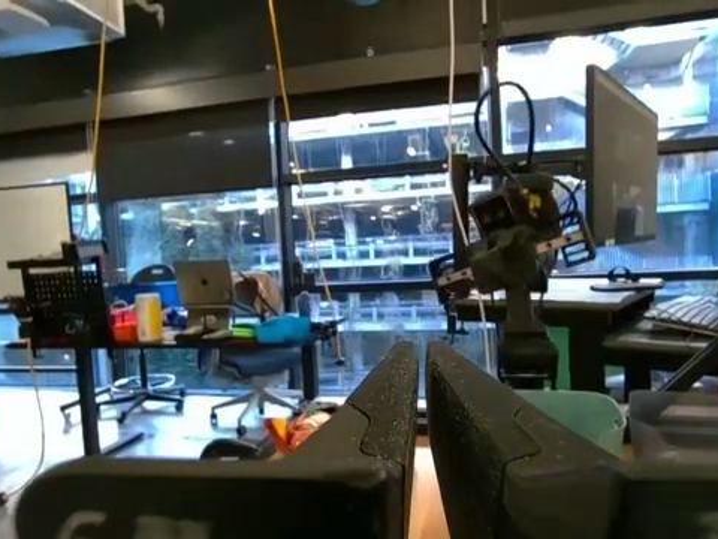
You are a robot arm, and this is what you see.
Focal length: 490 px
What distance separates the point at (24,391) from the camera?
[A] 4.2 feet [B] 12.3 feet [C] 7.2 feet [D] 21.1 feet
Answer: [B]
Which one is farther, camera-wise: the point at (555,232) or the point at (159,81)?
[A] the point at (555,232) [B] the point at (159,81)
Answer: [B]
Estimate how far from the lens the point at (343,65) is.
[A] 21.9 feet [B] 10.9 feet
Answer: [B]
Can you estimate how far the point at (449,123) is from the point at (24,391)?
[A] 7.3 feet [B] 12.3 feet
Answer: [B]
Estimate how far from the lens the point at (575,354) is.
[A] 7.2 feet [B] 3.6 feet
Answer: [B]
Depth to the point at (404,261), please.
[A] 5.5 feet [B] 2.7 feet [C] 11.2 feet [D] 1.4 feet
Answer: [C]
